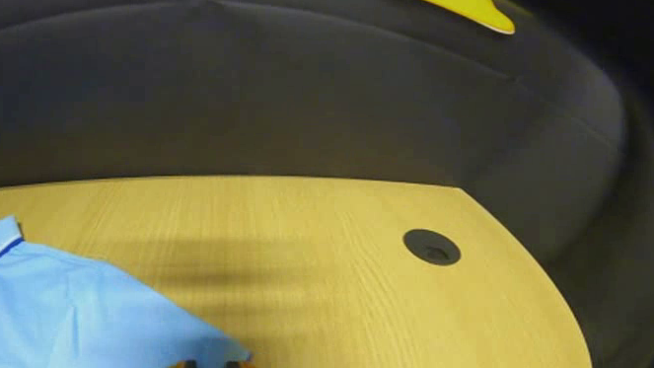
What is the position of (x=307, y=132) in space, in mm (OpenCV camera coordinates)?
(-18, -64, 324)

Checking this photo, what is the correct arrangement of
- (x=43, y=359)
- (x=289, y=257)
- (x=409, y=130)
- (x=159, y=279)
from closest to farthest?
1. (x=43, y=359)
2. (x=159, y=279)
3. (x=289, y=257)
4. (x=409, y=130)

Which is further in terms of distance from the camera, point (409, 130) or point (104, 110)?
point (409, 130)

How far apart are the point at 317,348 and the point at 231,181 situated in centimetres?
22.3

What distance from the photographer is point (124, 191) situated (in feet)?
0.838

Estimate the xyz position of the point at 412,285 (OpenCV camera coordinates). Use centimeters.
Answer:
(7.2, 7.9, 21.0)

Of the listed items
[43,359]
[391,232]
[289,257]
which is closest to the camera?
[43,359]

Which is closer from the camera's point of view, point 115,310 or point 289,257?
point 115,310

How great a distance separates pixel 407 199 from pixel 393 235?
10.3 cm

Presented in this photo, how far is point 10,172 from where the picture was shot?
21.6 cm

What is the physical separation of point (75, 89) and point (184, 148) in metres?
0.144

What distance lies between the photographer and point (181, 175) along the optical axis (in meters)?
0.319

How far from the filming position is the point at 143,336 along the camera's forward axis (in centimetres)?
11.5

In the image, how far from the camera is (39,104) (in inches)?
7.23

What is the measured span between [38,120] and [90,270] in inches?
8.45

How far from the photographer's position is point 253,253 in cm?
20.5

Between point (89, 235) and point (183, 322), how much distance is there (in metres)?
0.132

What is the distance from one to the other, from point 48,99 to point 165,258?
0.226 metres

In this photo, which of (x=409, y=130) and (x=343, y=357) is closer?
(x=343, y=357)

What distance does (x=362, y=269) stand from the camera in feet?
0.700

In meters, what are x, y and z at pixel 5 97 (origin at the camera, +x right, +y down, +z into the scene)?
(-0.288, -0.144, 0.151)

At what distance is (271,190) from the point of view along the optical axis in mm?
302

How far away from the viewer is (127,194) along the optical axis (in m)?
0.251
